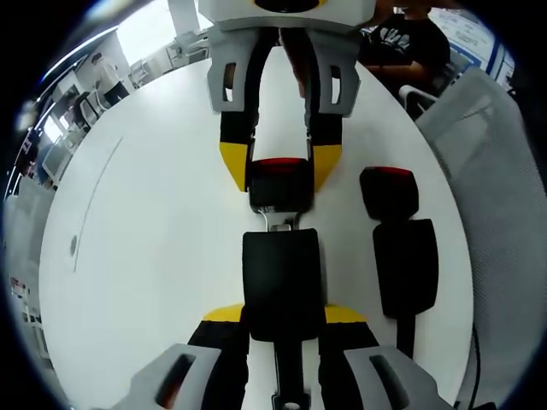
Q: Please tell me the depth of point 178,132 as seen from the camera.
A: Depth: 21.3 cm.
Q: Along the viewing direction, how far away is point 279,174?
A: The camera is 13.8 cm from point 279,174.
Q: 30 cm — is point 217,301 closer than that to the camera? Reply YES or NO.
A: YES
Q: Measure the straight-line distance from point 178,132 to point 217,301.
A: Roughly 23.2 cm.
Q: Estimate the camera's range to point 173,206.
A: Roughly 16.4 cm from the viewpoint.
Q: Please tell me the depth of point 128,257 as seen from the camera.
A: Roughly 14.3 cm from the viewpoint.
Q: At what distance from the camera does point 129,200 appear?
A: Estimated at 17.2 cm.
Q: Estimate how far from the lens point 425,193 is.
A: 15.8 cm from the camera.
